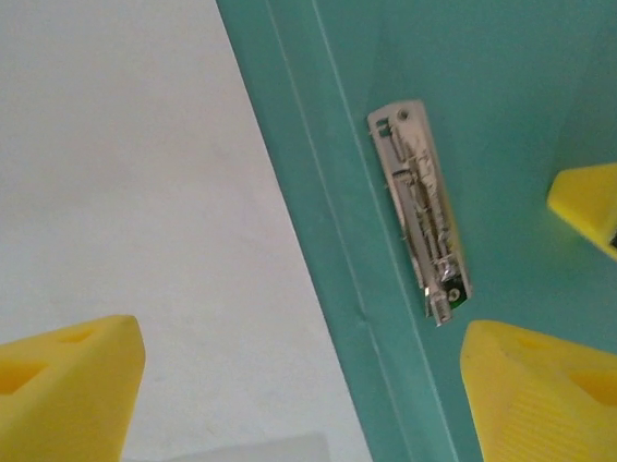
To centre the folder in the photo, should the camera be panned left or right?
right
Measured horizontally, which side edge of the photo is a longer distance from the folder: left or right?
left
